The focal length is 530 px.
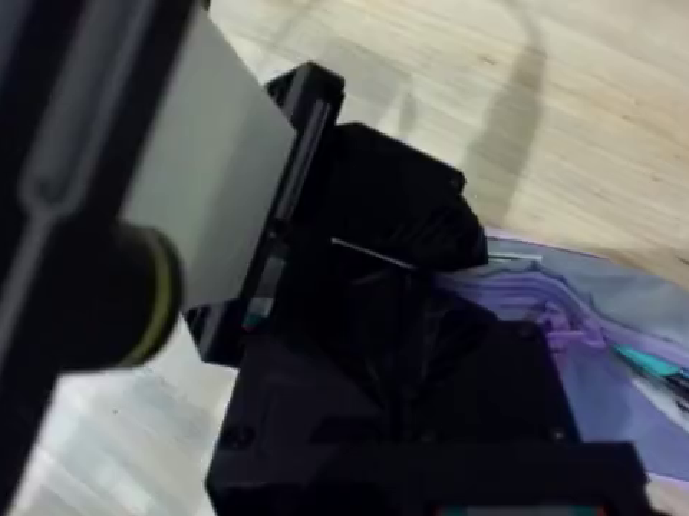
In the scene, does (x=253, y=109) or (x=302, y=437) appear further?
(x=253, y=109)

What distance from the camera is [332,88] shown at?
0.195m

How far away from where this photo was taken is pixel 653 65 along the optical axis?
0.934ft

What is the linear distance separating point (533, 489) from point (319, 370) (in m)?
0.056

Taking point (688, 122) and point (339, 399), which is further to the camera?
point (688, 122)

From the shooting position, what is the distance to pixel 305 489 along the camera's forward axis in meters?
0.091

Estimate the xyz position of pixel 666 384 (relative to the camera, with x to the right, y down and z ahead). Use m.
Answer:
(0.125, 0.050, 0.194)

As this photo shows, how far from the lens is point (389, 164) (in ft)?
0.691

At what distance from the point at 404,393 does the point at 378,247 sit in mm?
100

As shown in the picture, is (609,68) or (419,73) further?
(419,73)

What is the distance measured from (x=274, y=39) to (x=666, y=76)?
0.247m

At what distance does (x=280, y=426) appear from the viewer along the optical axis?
108mm

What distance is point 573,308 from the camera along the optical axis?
203 millimetres

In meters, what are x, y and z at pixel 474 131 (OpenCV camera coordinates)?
(0.080, -0.078, 0.315)

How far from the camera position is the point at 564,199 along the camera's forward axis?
29.6cm

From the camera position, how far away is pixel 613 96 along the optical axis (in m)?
0.291

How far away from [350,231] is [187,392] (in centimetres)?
21.6

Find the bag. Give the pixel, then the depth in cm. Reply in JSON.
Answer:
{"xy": [672, 323], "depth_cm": 19.7}
